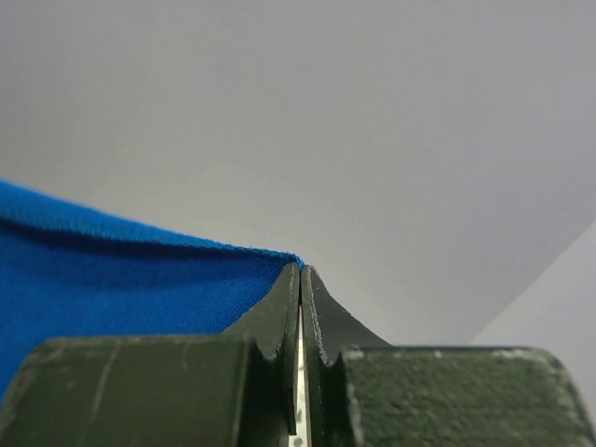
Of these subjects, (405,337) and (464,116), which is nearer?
(464,116)

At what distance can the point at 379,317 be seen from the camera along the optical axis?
785 mm

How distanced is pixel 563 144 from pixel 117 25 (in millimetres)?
661

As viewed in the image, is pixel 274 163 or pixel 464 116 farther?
pixel 274 163

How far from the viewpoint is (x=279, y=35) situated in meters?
0.510

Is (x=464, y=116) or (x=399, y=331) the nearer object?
(x=464, y=116)

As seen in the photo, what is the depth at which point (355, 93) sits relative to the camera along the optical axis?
0.533 meters

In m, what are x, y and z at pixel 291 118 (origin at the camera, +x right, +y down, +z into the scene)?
(-0.009, -0.161, 0.573)

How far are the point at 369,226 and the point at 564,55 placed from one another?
1.181 ft

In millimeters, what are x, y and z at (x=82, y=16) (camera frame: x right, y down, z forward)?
(-313, -301, 544)

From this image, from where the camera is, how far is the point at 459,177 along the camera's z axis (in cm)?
57.5

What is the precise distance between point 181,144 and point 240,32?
0.695 ft

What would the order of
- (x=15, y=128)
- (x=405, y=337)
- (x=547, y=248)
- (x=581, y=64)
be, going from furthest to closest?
(x=405, y=337), (x=15, y=128), (x=547, y=248), (x=581, y=64)

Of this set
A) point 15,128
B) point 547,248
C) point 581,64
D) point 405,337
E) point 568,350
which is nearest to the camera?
point 581,64

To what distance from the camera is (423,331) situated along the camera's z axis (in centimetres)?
78.5

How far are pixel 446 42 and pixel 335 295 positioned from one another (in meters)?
0.498

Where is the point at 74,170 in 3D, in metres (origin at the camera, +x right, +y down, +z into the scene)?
(-0.426, -0.101, 0.711)

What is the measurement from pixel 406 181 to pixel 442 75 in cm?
16.7

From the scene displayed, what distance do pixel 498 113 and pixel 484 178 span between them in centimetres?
10.1

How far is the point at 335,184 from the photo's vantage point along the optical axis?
62.3 cm

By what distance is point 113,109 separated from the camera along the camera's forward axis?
24.42 inches

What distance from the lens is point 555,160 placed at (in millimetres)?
532

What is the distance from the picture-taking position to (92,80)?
1.962 ft
